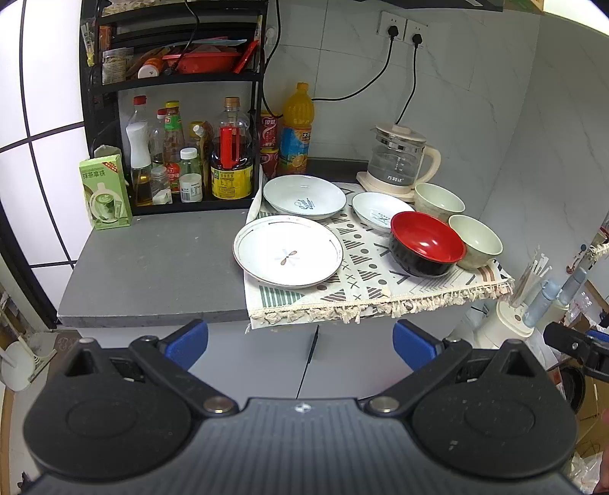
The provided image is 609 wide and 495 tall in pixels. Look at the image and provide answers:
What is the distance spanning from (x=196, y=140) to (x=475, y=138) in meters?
1.006

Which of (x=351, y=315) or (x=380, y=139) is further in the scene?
(x=380, y=139)

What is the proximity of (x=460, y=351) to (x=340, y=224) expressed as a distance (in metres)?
0.562

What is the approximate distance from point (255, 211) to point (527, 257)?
1.151 meters

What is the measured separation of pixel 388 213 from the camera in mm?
694

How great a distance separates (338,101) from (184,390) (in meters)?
0.823

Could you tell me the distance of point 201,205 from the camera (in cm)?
61.1

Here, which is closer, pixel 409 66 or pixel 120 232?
pixel 120 232

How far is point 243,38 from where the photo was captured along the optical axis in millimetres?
509

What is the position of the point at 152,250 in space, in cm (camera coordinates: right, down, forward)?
(-29.3, -0.6, 50.0)

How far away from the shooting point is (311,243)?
549 mm

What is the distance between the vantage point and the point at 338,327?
548mm

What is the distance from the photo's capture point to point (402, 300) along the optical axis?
1.628 feet

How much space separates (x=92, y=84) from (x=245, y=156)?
0.402 metres

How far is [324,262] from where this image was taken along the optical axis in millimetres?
509

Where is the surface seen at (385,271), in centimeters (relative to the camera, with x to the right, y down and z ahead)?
(16.3, 3.5, 53.0)

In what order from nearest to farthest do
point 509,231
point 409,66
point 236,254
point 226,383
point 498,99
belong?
1. point 236,254
2. point 226,383
3. point 409,66
4. point 498,99
5. point 509,231

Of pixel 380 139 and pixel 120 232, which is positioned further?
pixel 380 139

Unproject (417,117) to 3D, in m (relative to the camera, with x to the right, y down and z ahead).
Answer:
(0.385, -0.450, 0.804)

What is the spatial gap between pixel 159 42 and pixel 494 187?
141.6 centimetres

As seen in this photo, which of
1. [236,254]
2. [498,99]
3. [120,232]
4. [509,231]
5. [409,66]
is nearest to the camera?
[236,254]

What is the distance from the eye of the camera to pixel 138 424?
0.150ft

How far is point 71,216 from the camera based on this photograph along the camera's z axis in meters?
0.721
